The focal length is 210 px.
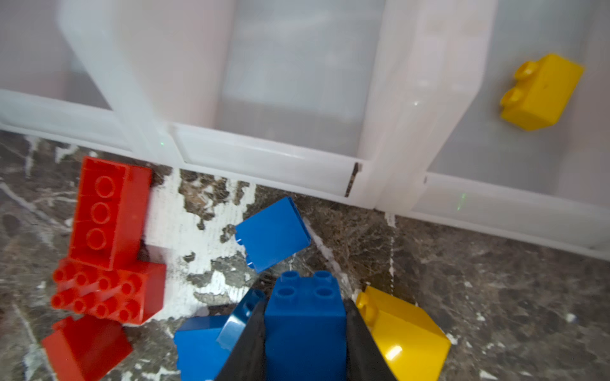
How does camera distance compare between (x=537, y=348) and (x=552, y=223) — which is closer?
(x=552, y=223)

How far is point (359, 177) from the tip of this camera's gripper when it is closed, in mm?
63

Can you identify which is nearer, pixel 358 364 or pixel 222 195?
pixel 358 364

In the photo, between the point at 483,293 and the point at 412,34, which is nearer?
the point at 412,34

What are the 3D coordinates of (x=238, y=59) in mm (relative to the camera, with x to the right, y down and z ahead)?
(-45, -84, 147)

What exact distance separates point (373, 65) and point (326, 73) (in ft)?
0.10

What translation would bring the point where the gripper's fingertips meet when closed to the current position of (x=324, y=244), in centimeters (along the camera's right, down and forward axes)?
(1.5, -1.6, 5.2)

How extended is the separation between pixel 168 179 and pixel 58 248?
4.10 inches

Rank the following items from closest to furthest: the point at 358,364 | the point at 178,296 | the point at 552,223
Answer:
the point at 358,364, the point at 552,223, the point at 178,296

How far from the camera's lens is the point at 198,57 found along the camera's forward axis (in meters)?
0.12

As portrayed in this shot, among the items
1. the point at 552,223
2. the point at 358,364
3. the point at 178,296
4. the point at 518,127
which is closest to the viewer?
the point at 358,364

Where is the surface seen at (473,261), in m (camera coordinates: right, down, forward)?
(0.109, 0.043, 0.137)

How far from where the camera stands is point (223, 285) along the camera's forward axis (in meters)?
0.15

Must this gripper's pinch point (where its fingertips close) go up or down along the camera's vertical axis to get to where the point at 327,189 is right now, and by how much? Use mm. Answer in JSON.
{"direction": "up", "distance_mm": 51}

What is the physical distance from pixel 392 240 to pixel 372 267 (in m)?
0.02

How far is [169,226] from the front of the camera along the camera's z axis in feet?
0.51

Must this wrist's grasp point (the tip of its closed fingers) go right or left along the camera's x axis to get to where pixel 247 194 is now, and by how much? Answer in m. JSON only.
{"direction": "left", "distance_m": 0.038}

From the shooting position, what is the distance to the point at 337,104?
0.14m

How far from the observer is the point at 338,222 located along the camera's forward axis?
145mm

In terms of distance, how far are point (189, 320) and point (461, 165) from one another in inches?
8.12

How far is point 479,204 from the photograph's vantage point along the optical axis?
98 mm

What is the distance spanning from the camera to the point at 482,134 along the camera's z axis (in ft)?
0.44

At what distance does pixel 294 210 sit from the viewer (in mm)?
135

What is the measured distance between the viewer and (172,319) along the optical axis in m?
0.16

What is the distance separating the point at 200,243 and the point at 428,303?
16.0 centimetres

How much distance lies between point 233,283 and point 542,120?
209 millimetres

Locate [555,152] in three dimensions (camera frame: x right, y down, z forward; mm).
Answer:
(153, -22, 130)
